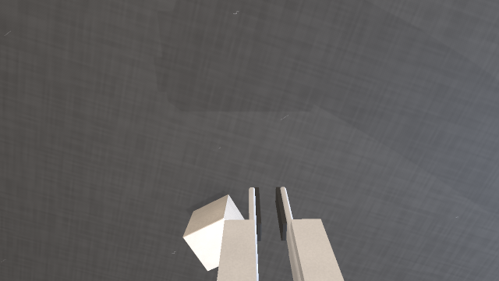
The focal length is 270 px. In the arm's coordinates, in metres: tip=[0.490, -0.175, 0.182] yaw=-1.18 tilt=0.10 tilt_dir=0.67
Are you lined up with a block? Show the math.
Block: at (210, 229)
Where the gripper would land: (262, 127)
Gap right in the picture ≈ -0.057 m
Gap up in the picture ≈ -0.100 m
Picture right, in the arm's axes = (cos(yaw), sin(yaw)) = (cos(-1.18), sin(-1.18)) = (0.381, -0.925)
Picture up, in the arm's axes = (-sin(yaw), cos(yaw)) = (0.925, 0.381)
Move = gap right · picture right + gap up · picture up = -0.057 · (0.381, -0.925) + (-0.100) · (0.925, 0.381) = (-0.114, 0.015) m
Goal = tip + move = (0.490, -0.175) + (-0.114, 0.015) = (0.376, -0.160) m
Distance to move = √((-0.114)² + 0.015²) = 0.115 m
Lined up (within 0.02 m)? 0.115 ≥ 0.02, so no
